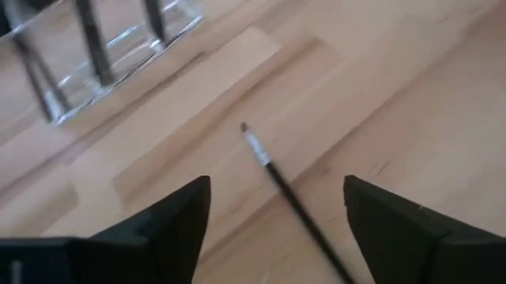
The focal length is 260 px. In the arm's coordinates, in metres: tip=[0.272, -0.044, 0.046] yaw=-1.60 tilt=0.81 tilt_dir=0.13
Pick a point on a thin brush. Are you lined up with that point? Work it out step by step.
Thin brush: pixel (262, 156)
Spot straight below the gripper: (287, 214)
Offset right in the picture ~ -0.015 m
Offset up in the picture ~ 0.041 m
Picture right, in the arm's axes = (cos(yaw), sin(yaw)) = (cos(-1.60), sin(-1.60)) = (-0.029, -1.000)
Picture up, in the arm's axes = (-sin(yaw), cos(yaw)) = (1.000, -0.029)
Move = offset right * picture right + offset up * picture up = -0.015 * (-0.029, -1.000) + 0.041 * (1.000, -0.029) = (0.041, 0.014) m
Goal = tip + move = (0.272, -0.044) + (0.041, 0.014) = (0.313, -0.030) m
Distance to move = sqrt(0.041**2 + 0.014**2) = 0.043 m
Lined up (within 0.02 m)? 0.043 >= 0.02, so no
